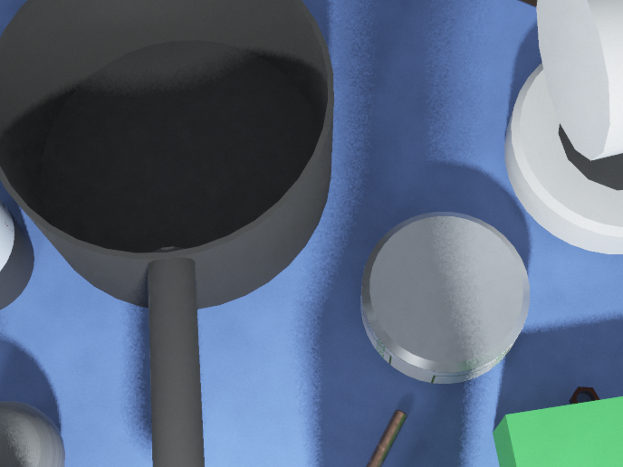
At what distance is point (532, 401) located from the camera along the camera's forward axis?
1.909 ft

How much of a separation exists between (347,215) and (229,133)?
0.082 m

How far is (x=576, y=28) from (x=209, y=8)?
22.2cm

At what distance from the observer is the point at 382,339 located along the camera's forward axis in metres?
0.562

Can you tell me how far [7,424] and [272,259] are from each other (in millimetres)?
152

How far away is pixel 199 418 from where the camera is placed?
481 millimetres

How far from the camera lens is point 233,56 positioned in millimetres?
650

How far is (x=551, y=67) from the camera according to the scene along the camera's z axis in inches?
20.86

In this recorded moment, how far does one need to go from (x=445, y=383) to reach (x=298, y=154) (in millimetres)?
151

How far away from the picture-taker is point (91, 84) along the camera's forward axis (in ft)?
2.120

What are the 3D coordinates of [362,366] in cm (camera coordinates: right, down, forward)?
(2.7, 6.9, 59.1)

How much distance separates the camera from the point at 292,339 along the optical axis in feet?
1.957

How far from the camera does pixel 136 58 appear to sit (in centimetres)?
65.1

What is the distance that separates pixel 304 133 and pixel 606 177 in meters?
0.167

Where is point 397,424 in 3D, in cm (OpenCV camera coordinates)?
(4.4, 9.7, 57.3)

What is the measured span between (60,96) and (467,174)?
23.2cm

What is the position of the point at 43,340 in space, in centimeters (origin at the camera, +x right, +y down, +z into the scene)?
(-14.2, 5.7, 60.0)

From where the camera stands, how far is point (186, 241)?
613mm
